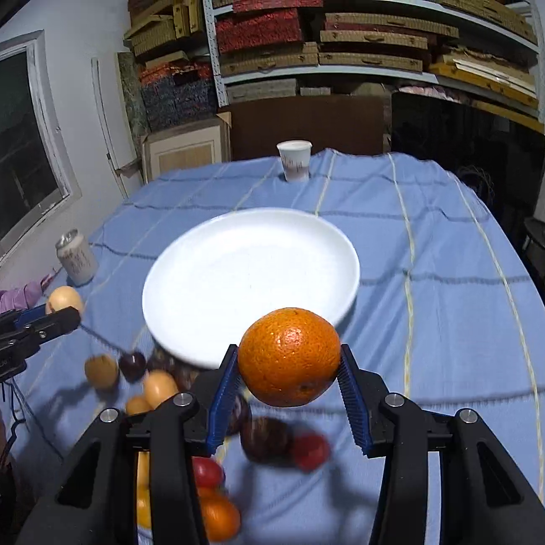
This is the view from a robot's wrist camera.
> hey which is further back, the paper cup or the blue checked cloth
paper cup
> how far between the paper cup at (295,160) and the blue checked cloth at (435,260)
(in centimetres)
35
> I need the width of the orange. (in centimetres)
4
